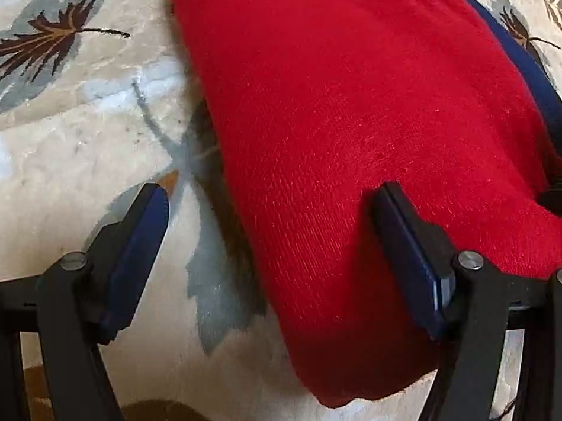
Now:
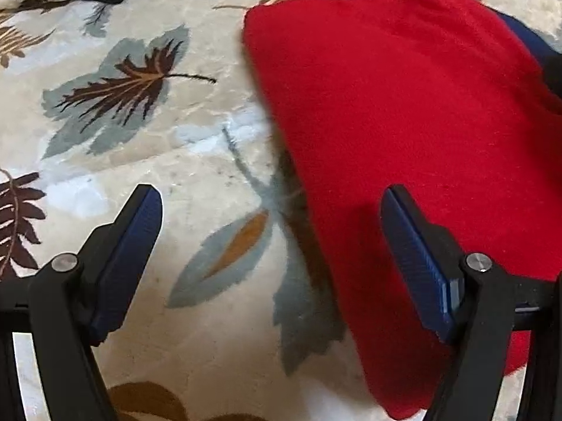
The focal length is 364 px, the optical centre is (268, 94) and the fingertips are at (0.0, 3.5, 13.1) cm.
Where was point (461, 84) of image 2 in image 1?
[403, 46]
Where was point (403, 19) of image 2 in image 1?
out of view
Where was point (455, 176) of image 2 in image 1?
[393, 144]
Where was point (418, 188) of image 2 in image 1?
[353, 154]
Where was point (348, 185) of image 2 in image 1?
[278, 147]
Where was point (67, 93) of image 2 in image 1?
out of view
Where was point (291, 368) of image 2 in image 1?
[210, 346]
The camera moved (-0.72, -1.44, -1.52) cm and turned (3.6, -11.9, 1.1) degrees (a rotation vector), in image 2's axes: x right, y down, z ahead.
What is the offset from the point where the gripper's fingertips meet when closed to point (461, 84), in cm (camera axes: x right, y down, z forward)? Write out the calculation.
In image 1: (403, 46)
Lens distortion: too large to triangulate
Depth ≈ 18.4 cm
Right of the camera ≈ 10.8 cm
Down from the camera ≈ -0.5 cm
From the fingertips = (right, down, depth) - fingertips = (10.8, -0.5, 18.4) - (0.0, 3.5, 13.1) = (10.8, -4.0, 5.3) cm
Is that point where the fingertips would close? no
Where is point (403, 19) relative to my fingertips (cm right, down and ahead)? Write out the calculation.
In image 1: out of view, so can't triangulate
Depth ≈ 23.7 cm
Right of the camera ≈ 9.4 cm
Down from the camera ≈ -5.2 cm
From the fingertips = (right, down, depth) - fingertips = (9.4, -5.2, 23.7) - (0.0, 3.5, 13.1) = (9.4, -8.7, 10.6) cm
Is that point where the fingertips would close? no
